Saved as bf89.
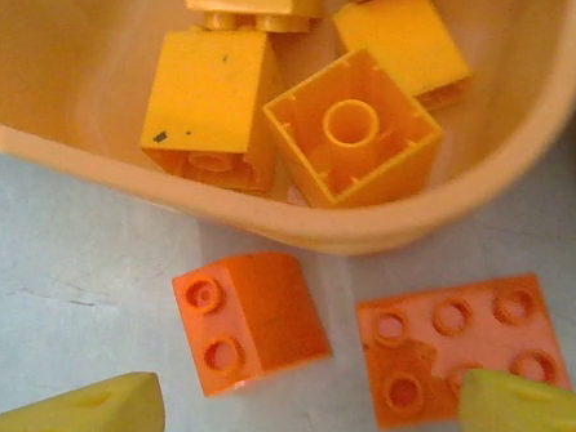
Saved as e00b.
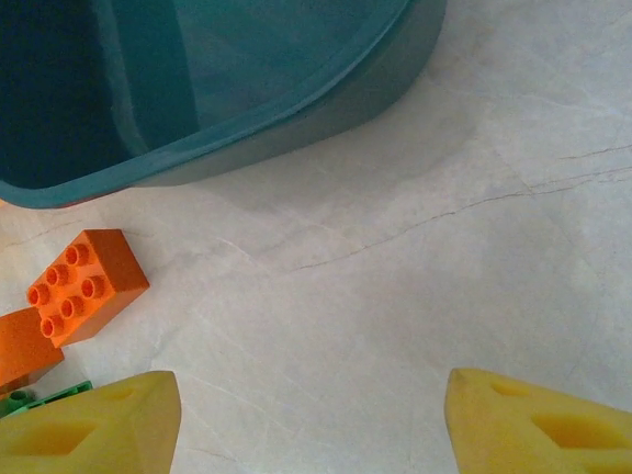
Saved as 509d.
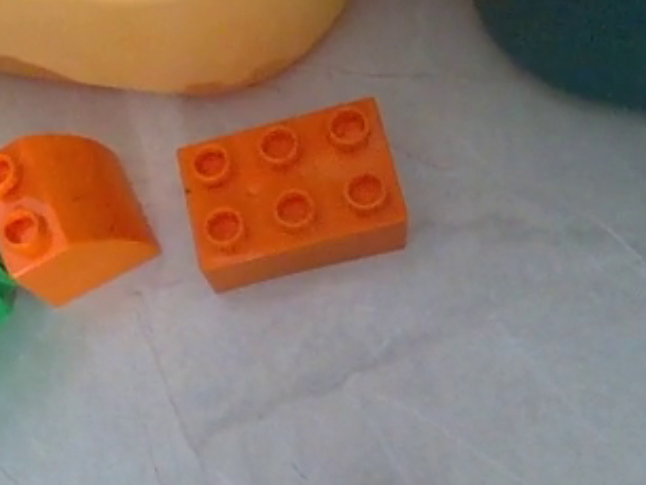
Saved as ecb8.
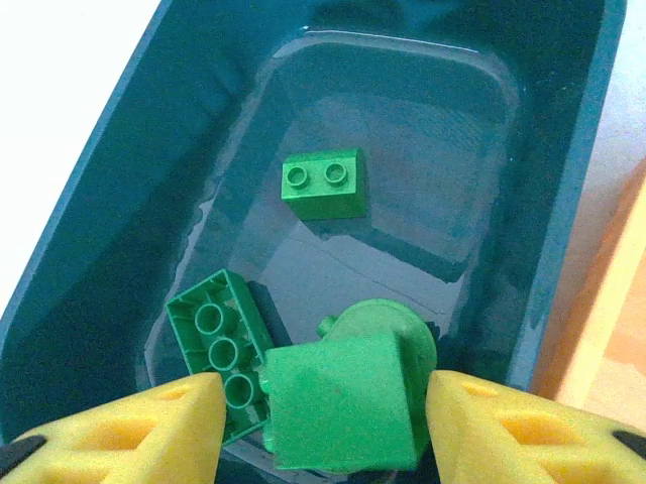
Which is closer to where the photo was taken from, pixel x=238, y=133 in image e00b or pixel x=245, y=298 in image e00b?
Pixel x=238, y=133 in image e00b.
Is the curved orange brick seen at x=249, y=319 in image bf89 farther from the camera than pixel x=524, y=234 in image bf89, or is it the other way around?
Pixel x=524, y=234 in image bf89.
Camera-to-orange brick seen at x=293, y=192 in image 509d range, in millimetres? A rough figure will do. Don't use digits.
One hundred eighty-eight millimetres.
